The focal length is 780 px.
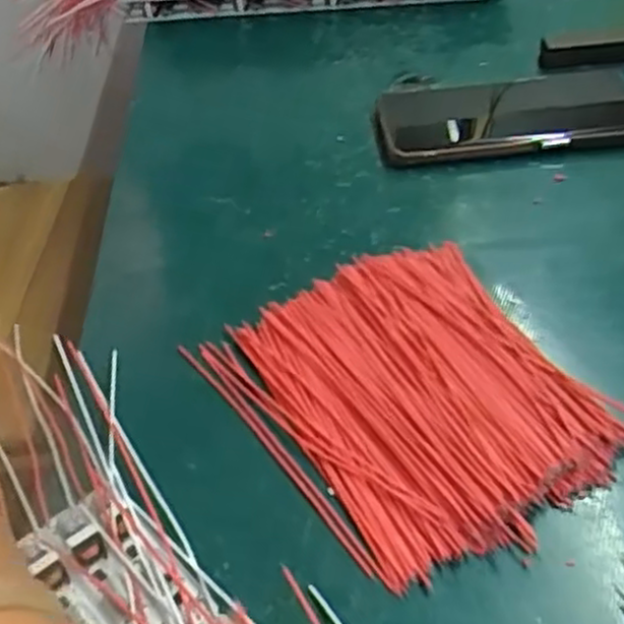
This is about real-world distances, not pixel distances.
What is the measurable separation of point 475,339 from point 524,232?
0.320 feet

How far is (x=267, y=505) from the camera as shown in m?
0.310

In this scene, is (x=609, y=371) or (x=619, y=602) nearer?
(x=619, y=602)

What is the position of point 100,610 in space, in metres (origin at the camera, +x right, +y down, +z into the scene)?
(-0.075, 0.106, 0.282)

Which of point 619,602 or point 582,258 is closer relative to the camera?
point 619,602

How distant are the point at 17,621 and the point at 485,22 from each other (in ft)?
1.698

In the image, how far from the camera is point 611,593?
272 millimetres

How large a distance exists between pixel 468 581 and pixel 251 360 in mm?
136

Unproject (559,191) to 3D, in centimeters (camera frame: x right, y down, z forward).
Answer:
(14.0, -6.8, 43.8)

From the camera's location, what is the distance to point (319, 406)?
333 millimetres

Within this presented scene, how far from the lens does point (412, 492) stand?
29.9cm

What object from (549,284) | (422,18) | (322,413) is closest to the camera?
(322,413)

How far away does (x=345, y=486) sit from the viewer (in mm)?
309

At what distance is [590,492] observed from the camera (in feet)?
0.990

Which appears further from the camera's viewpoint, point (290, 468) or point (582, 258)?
point (582, 258)

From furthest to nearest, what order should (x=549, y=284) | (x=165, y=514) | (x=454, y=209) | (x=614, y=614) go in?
(x=454, y=209)
(x=549, y=284)
(x=165, y=514)
(x=614, y=614)

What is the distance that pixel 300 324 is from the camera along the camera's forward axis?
36.5cm

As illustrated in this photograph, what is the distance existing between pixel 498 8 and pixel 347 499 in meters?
0.435

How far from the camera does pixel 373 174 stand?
1.520ft

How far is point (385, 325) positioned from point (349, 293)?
28 mm

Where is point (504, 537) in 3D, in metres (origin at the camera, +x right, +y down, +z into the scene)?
(0.071, 0.083, 0.288)

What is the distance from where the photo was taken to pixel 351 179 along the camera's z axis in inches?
18.24

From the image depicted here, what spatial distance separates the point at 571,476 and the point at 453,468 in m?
0.046
